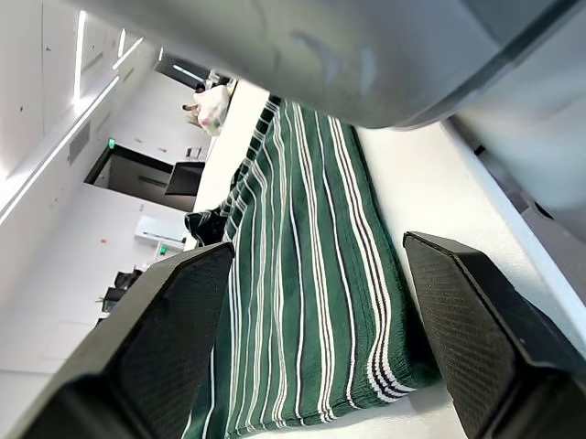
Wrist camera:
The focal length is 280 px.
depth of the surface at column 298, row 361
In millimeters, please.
approx. 157 mm
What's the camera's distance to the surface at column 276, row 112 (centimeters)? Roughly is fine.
approx. 34 cm
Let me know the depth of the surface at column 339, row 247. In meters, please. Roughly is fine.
approx. 0.16 m
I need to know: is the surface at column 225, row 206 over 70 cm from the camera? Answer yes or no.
no
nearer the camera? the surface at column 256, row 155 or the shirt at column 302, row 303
the shirt at column 302, row 303
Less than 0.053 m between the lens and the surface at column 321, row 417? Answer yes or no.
no
